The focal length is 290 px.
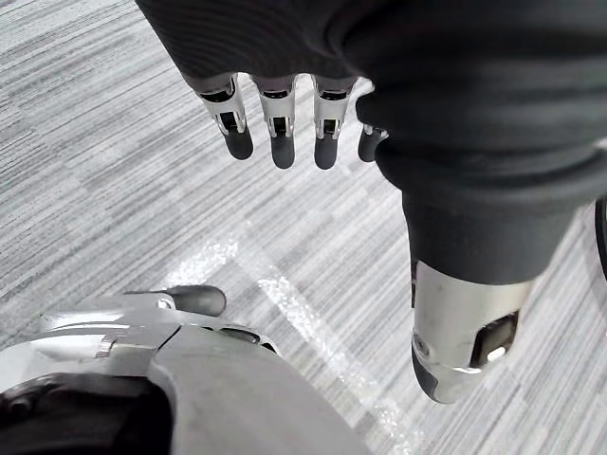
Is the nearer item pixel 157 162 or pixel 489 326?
pixel 489 326

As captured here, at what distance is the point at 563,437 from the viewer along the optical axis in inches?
29.57

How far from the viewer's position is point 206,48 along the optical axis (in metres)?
0.080

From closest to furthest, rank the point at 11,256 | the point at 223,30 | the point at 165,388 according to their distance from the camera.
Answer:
the point at 223,30 < the point at 165,388 < the point at 11,256

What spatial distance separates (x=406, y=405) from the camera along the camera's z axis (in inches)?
24.63

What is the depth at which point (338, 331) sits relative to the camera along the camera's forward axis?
598mm

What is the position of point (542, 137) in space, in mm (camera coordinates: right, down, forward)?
(40, -17, 50)

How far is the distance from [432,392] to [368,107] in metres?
0.097

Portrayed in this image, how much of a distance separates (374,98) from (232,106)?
0.325 ft

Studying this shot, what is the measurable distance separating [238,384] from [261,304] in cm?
43.7

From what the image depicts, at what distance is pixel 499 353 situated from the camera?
83 mm

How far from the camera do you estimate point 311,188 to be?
0.622 meters

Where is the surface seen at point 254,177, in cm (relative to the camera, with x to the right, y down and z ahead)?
(-11.7, -12.1, 58.8)

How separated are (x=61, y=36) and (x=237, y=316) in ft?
2.049

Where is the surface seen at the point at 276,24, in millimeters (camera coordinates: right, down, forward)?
(-8, -50, 67)

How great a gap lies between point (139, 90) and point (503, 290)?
0.682 metres

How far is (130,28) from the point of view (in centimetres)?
57.1

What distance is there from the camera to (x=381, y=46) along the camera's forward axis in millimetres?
54

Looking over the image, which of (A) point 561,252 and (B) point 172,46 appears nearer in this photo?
(B) point 172,46

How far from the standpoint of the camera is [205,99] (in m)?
0.131

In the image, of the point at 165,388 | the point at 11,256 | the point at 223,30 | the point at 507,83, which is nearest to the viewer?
the point at 507,83

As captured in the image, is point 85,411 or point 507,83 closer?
point 507,83

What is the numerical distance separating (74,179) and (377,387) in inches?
27.74
